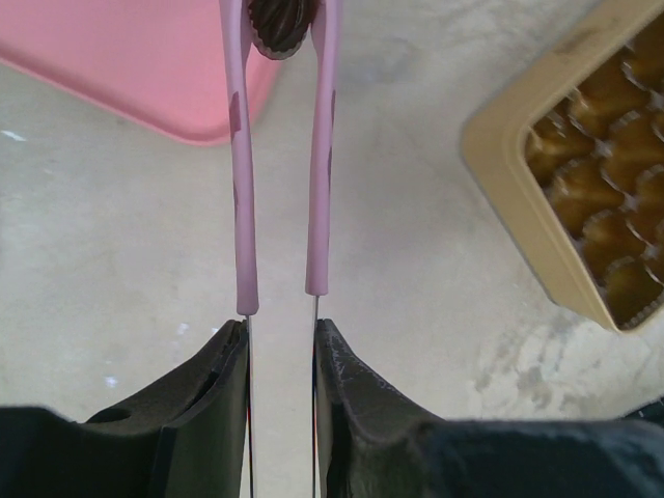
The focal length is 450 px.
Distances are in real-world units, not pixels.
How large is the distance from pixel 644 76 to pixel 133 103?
0.963 feet

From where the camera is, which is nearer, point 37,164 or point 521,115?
point 37,164

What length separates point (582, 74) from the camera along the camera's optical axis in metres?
0.25

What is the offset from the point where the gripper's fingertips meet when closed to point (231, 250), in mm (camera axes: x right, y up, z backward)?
(-45, 25, -123)

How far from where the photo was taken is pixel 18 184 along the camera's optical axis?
0.738 feet

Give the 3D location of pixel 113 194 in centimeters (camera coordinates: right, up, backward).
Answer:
(-12.2, 3.0, -24.1)

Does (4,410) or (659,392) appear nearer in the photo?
(4,410)

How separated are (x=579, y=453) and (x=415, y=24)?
0.925 feet

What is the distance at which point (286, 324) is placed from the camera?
295 mm

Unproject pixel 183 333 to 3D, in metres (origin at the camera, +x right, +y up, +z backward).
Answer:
(-0.094, -0.053, -0.275)

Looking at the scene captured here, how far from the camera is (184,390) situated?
3.25 inches

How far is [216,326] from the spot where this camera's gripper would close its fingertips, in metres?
0.15

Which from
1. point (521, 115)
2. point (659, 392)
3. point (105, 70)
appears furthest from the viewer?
point (659, 392)

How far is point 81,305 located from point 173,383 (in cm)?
20.0

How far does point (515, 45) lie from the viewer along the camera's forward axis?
0.29m

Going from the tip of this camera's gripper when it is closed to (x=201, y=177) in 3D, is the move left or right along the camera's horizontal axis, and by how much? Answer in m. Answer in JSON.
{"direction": "left", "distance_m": 0.059}

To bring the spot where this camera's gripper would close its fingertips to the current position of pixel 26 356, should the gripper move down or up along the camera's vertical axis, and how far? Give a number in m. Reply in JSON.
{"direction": "down", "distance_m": 0.036}

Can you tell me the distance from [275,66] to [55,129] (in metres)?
0.12

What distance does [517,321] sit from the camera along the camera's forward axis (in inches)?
14.05

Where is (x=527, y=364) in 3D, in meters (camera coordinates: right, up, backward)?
(0.160, -0.095, -0.373)

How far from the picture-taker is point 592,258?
0.32 meters

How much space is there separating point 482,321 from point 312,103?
0.678 feet

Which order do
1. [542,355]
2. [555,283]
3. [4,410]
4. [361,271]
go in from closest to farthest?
1. [4,410]
2. [361,271]
3. [555,283]
4. [542,355]

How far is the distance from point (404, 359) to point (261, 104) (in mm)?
205

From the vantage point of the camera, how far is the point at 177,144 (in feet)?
0.80

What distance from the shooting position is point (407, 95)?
280 millimetres
